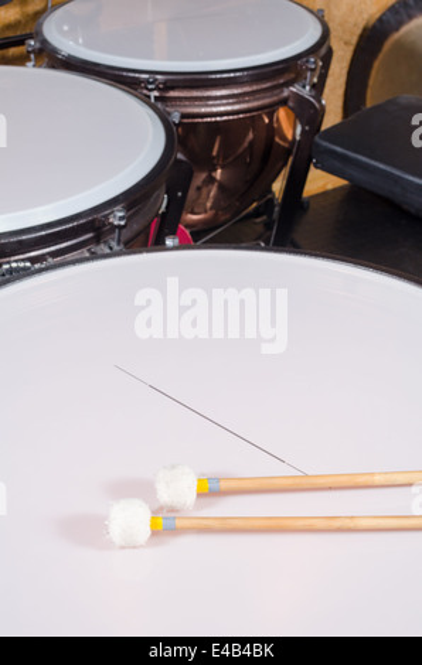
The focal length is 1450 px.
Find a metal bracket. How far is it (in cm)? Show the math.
Pixel: (303, 145)
Edge pixels: (281, 246), (329, 48)
Size in pixels = sqrt((329 - 281)^2 + (246 - 48)^2) = 204 px
Physical size: about 39.4 cm
Distance = focal length * physical size / size in pixels = 1450 * 39.4 / 204 = 280.0 cm
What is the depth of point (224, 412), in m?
1.638
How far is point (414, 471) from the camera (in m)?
1.523
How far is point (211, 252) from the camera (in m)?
1.912
